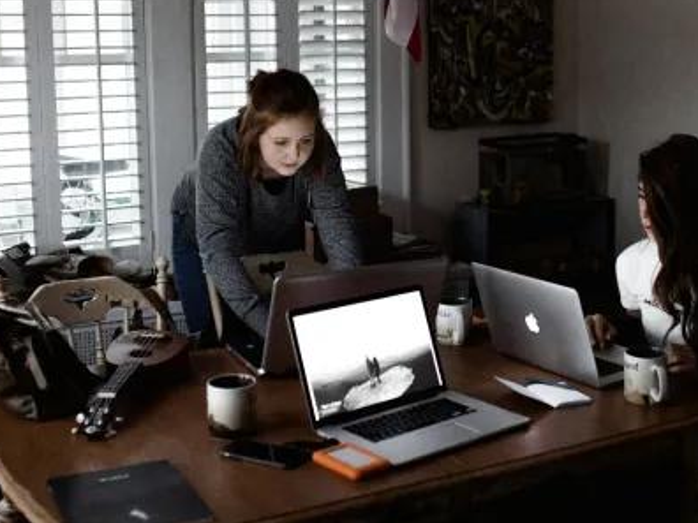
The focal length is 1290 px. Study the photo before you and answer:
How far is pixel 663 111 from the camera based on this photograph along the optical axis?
4.96 m

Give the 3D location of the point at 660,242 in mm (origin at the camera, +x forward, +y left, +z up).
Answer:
(2884, -706, 44)

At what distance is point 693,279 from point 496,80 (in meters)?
2.44

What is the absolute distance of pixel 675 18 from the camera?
15.9ft

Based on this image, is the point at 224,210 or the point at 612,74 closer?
the point at 224,210

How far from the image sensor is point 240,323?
3.39 meters

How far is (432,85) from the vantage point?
503cm

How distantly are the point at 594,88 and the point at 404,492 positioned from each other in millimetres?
3331

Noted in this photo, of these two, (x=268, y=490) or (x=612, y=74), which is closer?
(x=268, y=490)

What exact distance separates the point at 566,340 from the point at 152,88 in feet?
7.25

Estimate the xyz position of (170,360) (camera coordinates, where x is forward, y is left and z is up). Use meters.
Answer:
(2.95, 0.40, -0.22)

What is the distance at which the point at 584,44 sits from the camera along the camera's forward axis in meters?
5.33

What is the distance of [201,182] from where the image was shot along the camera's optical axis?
3394 millimetres

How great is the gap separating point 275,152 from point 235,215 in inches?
7.8

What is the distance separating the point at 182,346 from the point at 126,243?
1.66m

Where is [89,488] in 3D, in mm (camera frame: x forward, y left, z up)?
(2312, 455, -399)

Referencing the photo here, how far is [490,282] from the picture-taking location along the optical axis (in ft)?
9.96

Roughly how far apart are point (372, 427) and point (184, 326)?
1.91 metres

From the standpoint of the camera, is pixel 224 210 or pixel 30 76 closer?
pixel 224 210

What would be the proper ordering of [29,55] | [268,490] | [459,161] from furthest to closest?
[459,161], [29,55], [268,490]

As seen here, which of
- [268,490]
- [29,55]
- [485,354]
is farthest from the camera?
[29,55]

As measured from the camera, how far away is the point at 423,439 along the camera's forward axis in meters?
2.54

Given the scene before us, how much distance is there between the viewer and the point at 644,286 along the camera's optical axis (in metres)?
3.25
